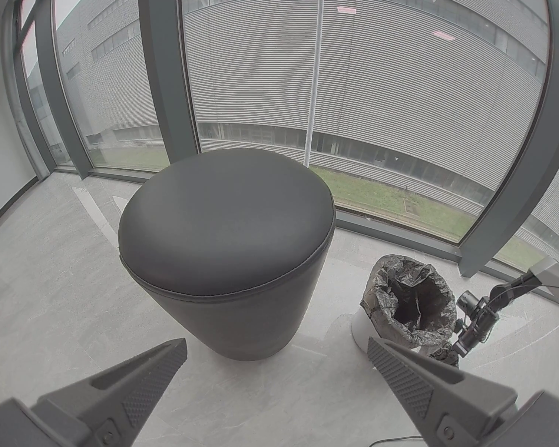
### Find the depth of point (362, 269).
70.3 cm

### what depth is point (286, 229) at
20.8 cm

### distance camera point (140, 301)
55.7 cm

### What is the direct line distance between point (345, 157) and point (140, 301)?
94.5 cm

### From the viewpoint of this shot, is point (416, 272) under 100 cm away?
yes

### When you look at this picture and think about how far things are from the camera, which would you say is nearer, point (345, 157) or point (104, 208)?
point (345, 157)

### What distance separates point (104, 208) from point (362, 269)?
146.2 cm

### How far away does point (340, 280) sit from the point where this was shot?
66.5 cm

